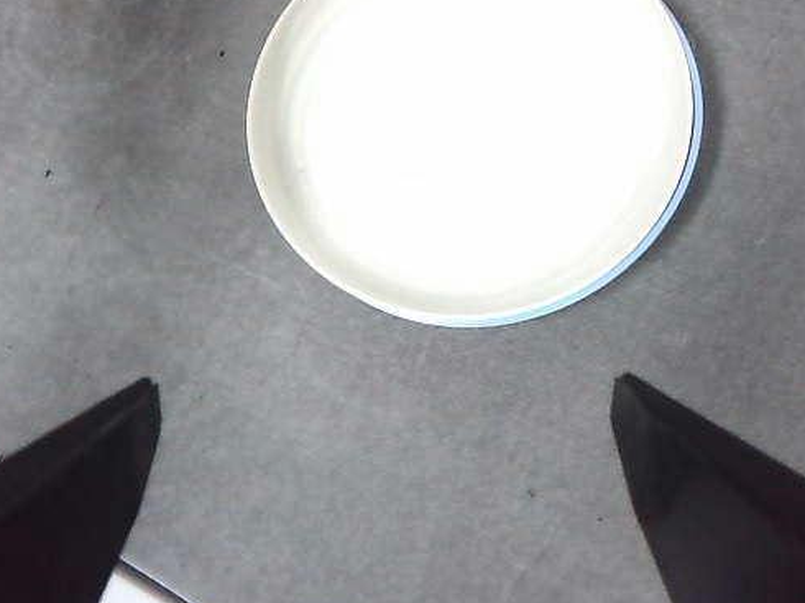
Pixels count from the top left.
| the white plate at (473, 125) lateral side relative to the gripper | right |
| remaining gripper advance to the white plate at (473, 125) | 26 centimetres |
